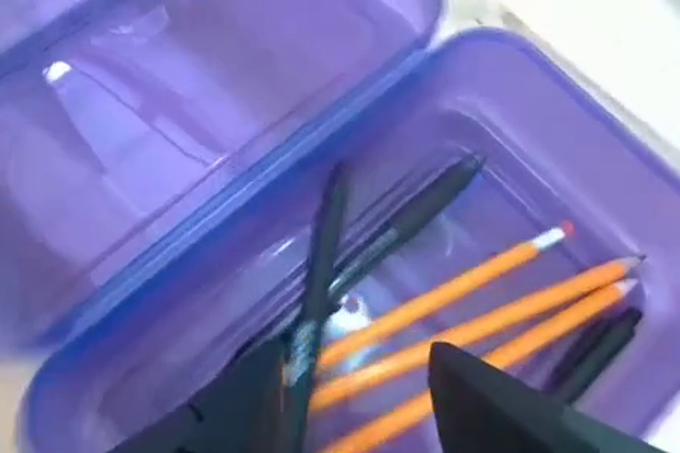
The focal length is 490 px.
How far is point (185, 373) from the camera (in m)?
0.18
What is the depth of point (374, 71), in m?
0.20
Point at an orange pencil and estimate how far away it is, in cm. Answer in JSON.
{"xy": [465, 334], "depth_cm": 18.4}
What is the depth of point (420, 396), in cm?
18.0
